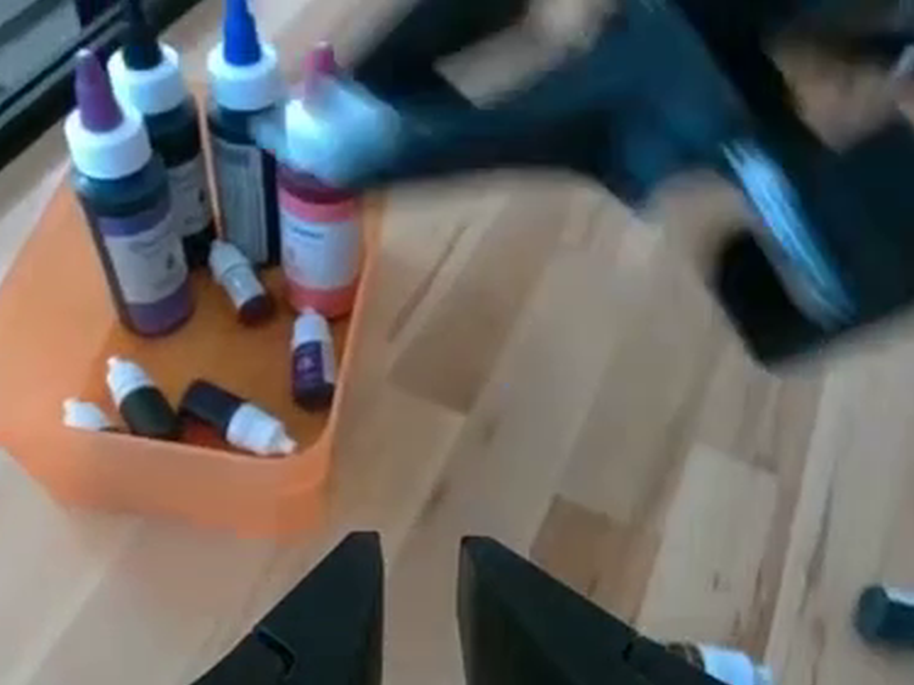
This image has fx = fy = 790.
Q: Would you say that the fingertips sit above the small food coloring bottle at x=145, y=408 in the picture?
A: No
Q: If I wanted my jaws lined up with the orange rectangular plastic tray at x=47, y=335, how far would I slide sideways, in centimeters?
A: 13.5 centimeters to the left
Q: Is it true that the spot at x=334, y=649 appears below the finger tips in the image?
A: Yes
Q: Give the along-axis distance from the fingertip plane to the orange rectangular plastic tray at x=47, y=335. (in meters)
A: 0.211 meters
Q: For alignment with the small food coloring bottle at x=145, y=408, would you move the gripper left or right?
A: Left
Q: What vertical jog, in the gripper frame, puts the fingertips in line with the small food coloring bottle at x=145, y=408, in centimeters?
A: 4.3 centimeters down
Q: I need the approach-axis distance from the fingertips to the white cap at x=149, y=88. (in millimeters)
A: 233 millimeters
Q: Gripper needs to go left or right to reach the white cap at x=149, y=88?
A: Left
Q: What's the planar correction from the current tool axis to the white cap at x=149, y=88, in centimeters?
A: 9.2 centimeters to the left; 7.8 centimeters up
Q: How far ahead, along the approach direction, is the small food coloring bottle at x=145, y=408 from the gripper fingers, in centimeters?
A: 20.8 centimeters
